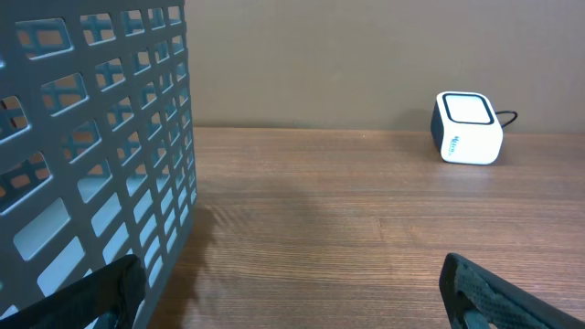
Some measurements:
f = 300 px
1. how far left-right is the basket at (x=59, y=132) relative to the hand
9.9 cm left.
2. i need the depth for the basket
Around 12.6 cm.
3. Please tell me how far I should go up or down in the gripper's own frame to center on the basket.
2.9 cm up.
